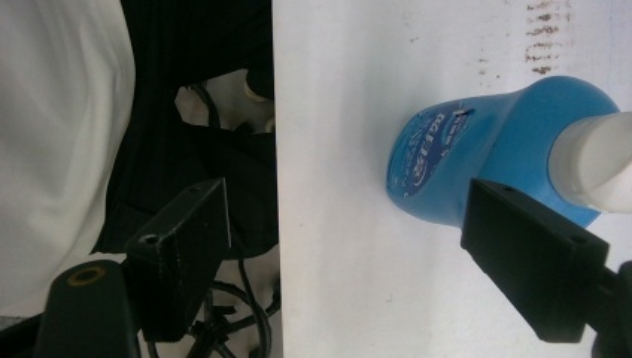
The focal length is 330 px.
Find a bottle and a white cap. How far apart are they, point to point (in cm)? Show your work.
Bottle: pixel (488, 137), depth ≈ 14.7 cm
White cap: pixel (591, 151), depth ≈ 10.5 cm
Difference across the image ≈ 1.5 cm
Depth difference = 14.7 - 10.5 = 4.2 cm
Distance = √(difference across the image² + depth difference²) = √(1.5² + 4.2²) = 4.5 cm
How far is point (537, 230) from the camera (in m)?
0.073
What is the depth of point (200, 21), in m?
0.385
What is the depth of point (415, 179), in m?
0.220
